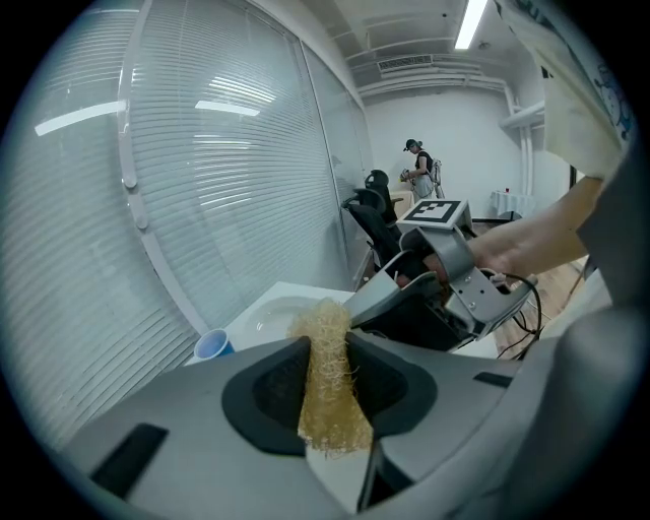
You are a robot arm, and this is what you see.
**Tell me which of the scrubber at <327, 379> and the plate at <276, 310> is more distant from the lens.**
plate

**How far into the scene is the spot at <345, 249>, counting from the camera, in millimetres? Digits only.**
1267

**How far is the scrubber at <327, 379> to the plate at <276, 310>, in millimetres? Digits only.**
337

**I need to know which of the spot at <332, 360> and the spot at <254, 249> is farther from the camera.**
spot at <254, 249>

**Can you measure the spot at <332, 360> to the spot at <284, 228>, in millimetres? Digits only.**
630

**Where along the depth axis is the spot at <449, 314>, counting from the camera, in millimetres? Digits only.**
100

**what is distance of the spot at <239, 171> to the camera
Give it in millimetres. Digits only.**
440

**Would you say the spot at <284, 228> sits under 1000 mm away from the camera? Write 1 for yes and 0 for no.**
1

